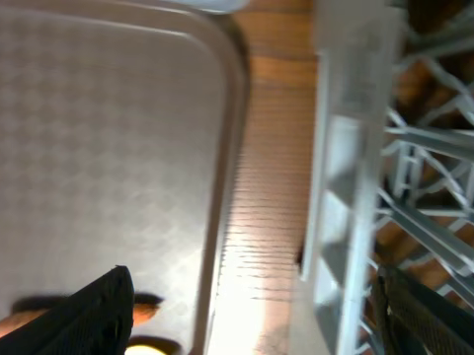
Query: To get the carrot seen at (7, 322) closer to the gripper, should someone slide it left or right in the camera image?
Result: right
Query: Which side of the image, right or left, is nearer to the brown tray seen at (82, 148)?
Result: left
